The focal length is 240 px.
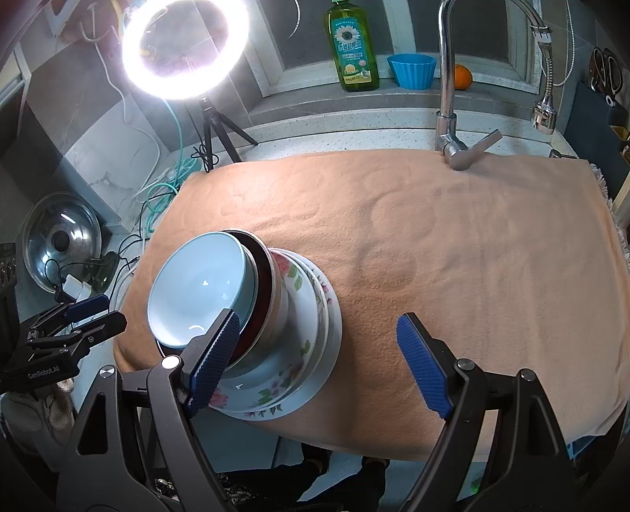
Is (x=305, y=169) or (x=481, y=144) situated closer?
(x=481, y=144)

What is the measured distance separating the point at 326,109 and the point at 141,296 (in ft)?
1.79

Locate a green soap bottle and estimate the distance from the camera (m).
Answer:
[354, 51], 0.362 m

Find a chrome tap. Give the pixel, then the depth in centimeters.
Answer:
(449, 118), 29.6 centimeters

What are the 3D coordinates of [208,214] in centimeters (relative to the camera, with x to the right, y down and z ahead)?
(-20.0, -6.7, 41.5)

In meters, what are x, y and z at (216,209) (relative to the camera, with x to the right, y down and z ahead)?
(-0.182, -0.075, 0.414)

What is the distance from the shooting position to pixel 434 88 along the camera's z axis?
0.40m

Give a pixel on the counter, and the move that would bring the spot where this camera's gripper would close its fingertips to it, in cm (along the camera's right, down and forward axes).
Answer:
(354,136), offset (8.4, -28.9, 36.3)

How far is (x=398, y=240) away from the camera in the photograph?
28.5 cm

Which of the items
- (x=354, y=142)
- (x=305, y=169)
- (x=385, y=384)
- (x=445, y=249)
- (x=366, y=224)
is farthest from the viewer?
(x=354, y=142)

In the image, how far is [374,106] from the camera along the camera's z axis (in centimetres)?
45.3

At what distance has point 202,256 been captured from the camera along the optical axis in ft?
0.68

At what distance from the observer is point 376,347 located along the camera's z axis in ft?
0.74

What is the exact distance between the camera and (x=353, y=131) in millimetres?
504

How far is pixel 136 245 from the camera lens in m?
0.51

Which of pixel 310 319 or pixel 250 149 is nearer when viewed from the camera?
pixel 310 319

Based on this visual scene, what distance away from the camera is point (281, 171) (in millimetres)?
425

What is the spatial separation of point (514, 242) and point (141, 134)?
3.032ft

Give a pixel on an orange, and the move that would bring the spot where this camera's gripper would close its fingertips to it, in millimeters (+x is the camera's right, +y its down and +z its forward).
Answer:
(462, 77), offset (305, -399, 212)

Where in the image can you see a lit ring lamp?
(183, 45)

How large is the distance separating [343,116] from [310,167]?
0.600 feet

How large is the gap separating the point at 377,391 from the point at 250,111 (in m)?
0.64

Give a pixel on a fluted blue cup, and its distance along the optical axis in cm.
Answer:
[412, 71], 36.6 cm
